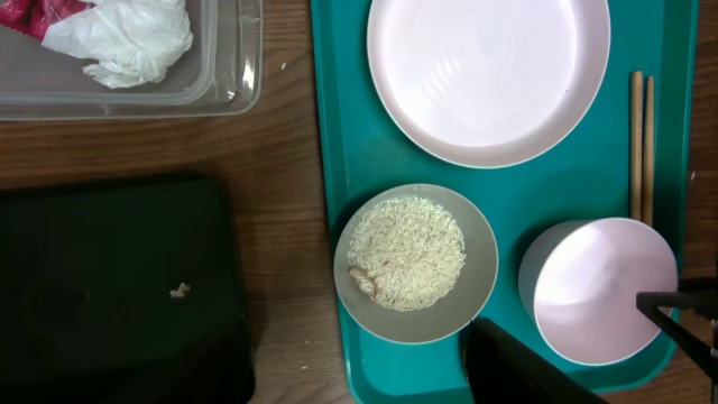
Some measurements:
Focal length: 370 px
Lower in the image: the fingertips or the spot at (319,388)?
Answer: In the image, the spot at (319,388) appears lower than the fingertips.
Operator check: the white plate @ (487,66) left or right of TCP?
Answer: Right for the white plate @ (487,66).
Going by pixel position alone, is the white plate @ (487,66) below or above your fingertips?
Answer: The white plate @ (487,66) appears above the fingertips in the image.
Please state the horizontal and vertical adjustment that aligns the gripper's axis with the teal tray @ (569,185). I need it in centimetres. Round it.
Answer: Shift 18 centimetres to the right and 5 centimetres down.
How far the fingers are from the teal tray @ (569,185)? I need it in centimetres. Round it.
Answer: 29 centimetres away.
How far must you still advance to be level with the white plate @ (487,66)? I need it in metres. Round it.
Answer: About 0.24 metres.
